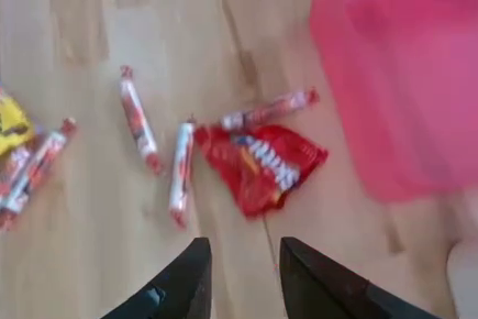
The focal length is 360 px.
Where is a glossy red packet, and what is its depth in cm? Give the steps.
Location: (264, 160)
Endpoints: (223, 179), (293, 131)
Size in the image = sqrt((293 - 223)**2 + (179 - 131)**2) = 85 px
True size ~ 5.8 cm
Depth = focal length * true size / size in the image = 360 * 5.8 / 85 = 24.6 cm
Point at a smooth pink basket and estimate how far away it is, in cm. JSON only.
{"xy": [449, 69], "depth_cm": 27.4}
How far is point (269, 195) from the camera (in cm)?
23.7
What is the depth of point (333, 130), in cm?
26.3
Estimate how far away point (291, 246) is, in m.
0.102
